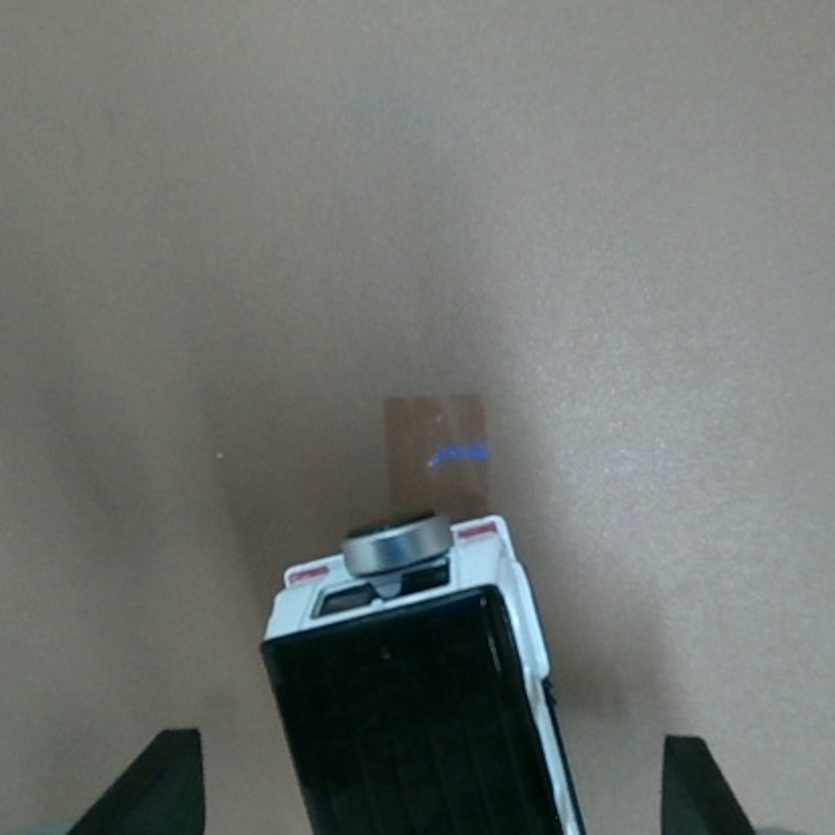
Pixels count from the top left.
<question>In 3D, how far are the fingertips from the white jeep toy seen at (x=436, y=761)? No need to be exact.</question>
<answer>about 3 cm</answer>
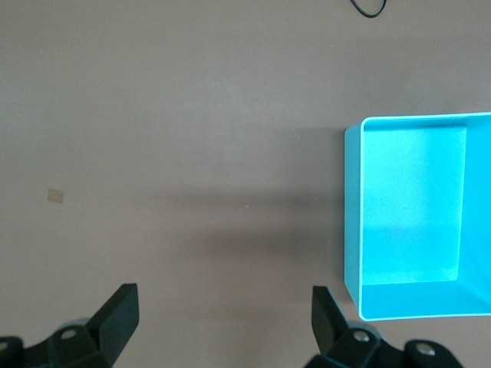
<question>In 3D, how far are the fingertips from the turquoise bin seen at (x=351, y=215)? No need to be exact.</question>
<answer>about 38 cm</answer>
